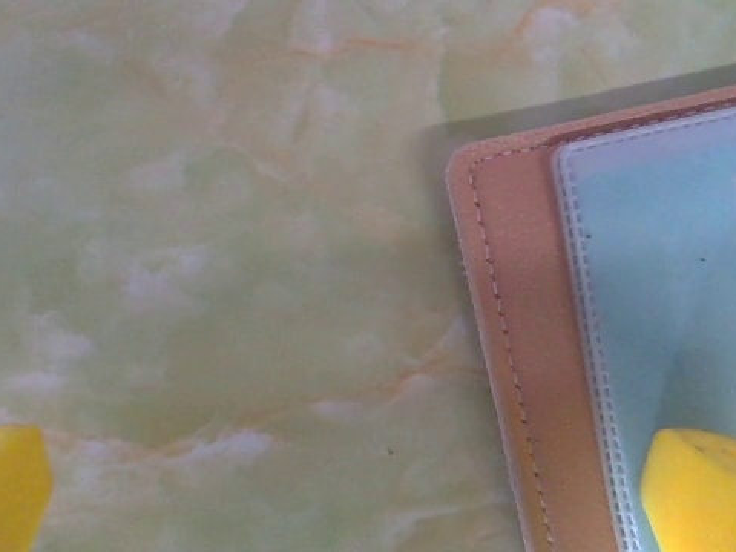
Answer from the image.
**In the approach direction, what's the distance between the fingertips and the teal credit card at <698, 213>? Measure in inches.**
Roughly 0.8 in.

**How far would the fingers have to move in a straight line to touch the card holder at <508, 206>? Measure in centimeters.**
I'd put it at 4.5 cm.

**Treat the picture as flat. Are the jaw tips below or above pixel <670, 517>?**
The jaw tips appear above pixel <670, 517> in the picture.

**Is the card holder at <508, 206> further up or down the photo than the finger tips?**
In the photo, the card holder at <508, 206> appears further up.

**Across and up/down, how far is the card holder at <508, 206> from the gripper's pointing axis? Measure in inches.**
To center the card holder at <508, 206> on the tool axis, the gripper moves 1.1 in to the right and 1.0 in up.

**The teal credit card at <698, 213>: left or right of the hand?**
My answer: right.

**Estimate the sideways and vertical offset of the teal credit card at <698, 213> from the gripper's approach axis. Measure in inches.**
Shift 2.3 in to the right and 1.1 in up.

